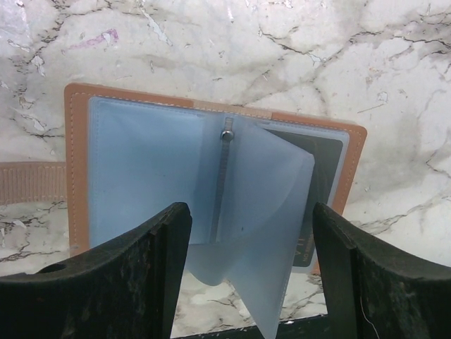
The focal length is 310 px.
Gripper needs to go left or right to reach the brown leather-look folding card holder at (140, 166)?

My answer: left.

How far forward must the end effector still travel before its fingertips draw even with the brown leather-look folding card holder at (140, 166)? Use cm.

2 centimeters or so.

